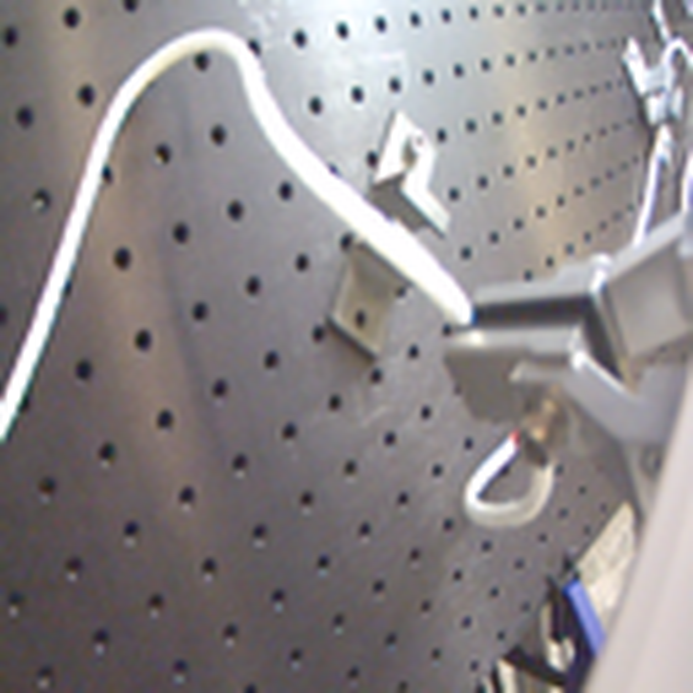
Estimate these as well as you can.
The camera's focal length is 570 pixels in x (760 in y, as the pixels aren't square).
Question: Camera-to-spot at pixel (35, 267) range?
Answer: approximately 179 mm

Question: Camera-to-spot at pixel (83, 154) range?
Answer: approximately 188 mm

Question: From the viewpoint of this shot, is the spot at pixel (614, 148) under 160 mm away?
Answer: no

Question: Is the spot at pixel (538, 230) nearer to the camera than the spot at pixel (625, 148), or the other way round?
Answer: the spot at pixel (538, 230)

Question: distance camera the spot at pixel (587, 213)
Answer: approximately 370 mm

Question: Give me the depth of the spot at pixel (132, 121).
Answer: approximately 198 mm

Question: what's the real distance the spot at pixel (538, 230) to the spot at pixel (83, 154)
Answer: approximately 260 mm

